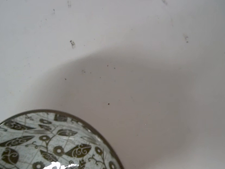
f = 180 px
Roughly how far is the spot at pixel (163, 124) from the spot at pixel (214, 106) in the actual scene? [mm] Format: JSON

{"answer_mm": 42}

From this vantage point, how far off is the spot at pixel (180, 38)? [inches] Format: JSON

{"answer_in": 5.9}

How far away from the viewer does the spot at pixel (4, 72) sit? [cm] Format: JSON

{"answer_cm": 20.3}

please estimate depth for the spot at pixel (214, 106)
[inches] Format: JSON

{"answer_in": 5.2}

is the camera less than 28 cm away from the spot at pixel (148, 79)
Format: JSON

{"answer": true}

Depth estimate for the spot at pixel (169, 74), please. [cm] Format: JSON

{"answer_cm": 14.8}

